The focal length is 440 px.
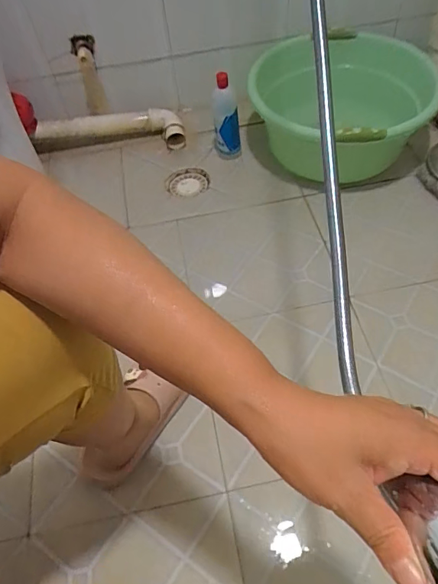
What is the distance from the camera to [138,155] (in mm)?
1102

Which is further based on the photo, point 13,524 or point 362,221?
point 362,221

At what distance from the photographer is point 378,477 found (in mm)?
227

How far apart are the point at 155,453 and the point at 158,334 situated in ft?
1.62

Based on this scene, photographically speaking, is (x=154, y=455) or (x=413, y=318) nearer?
(x=154, y=455)

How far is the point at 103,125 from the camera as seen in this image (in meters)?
1.13

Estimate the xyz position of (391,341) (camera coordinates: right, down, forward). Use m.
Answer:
(0.305, 0.087, 0.774)

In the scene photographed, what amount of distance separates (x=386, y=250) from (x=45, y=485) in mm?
764

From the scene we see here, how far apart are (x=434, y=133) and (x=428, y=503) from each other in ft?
3.75

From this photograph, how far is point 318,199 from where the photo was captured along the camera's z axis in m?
1.00

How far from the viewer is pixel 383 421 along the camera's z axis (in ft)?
0.75

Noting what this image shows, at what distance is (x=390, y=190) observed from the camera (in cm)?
99.1

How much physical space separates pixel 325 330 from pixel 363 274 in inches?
6.52

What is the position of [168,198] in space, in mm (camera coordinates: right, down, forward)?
(-121, -223, 1065)

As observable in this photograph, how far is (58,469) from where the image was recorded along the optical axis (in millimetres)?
691

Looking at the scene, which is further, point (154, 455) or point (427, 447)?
point (154, 455)

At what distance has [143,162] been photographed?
1.10 meters

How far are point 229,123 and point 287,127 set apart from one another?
0.608ft

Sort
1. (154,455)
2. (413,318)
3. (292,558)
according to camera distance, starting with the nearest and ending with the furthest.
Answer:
(292,558)
(154,455)
(413,318)

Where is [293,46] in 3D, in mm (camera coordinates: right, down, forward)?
(169, -556, 1012)

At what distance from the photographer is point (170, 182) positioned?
1.07 m

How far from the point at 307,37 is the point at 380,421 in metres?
0.95

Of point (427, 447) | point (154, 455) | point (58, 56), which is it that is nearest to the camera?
point (427, 447)
